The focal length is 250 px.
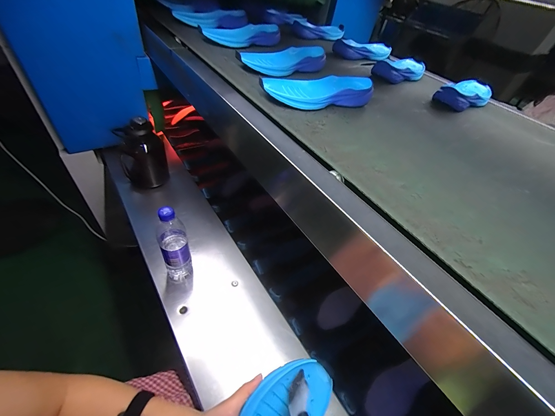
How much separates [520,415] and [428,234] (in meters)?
0.44

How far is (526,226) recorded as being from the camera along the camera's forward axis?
352mm

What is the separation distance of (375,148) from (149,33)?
0.75 metres

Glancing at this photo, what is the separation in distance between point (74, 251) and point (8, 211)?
0.41 metres

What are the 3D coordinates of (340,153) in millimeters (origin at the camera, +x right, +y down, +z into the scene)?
(104, -90, 407)

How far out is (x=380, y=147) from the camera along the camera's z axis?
0.44m

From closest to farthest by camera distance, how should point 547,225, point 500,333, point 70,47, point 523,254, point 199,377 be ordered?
1. point 500,333
2. point 523,254
3. point 547,225
4. point 199,377
5. point 70,47

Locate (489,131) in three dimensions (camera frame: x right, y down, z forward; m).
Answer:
(0.502, -0.180, 0.584)

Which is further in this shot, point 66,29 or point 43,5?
point 66,29

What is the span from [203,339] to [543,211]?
68.6cm

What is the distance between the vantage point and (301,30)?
0.93 meters

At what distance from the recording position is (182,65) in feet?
1.92

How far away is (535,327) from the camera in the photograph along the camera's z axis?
0.24 meters

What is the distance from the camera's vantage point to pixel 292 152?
37.1cm

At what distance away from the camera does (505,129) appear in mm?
606

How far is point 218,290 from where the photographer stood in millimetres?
644

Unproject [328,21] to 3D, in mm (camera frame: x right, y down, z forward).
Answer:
(233, -860, 1136)

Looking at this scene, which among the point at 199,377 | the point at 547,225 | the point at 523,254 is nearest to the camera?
the point at 523,254

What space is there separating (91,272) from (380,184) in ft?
6.95

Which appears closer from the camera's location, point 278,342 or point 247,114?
point 247,114

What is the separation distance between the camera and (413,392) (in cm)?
54.5

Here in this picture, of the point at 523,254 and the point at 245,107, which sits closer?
the point at 523,254

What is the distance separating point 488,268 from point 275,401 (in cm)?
31.8
